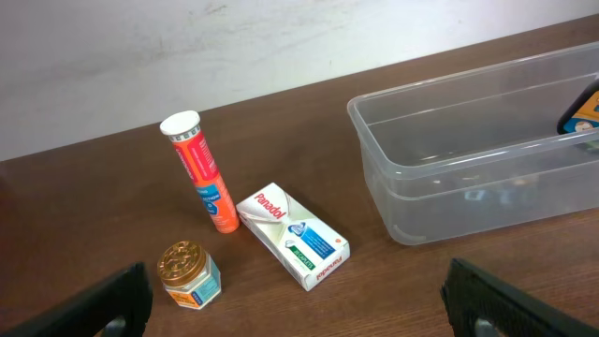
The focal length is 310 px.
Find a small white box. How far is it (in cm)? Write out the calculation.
Position in the image: (309, 247)
Endpoints: (271, 251), (311, 213)
Span in the image = √((311 − 271)² + (251 − 213)²) = 55 px
Physical span ≈ 5.2 cm
Distance from the camera = focal length × physical span / span in the image = 310 × 5.2 / 55 = 29.3 cm
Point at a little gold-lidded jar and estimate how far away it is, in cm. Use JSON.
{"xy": [188, 271], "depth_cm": 24.3}
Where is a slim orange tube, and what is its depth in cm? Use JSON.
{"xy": [180, 126], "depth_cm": 25.5}
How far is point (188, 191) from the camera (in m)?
0.40
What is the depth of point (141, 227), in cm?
36.5
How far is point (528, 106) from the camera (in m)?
0.32
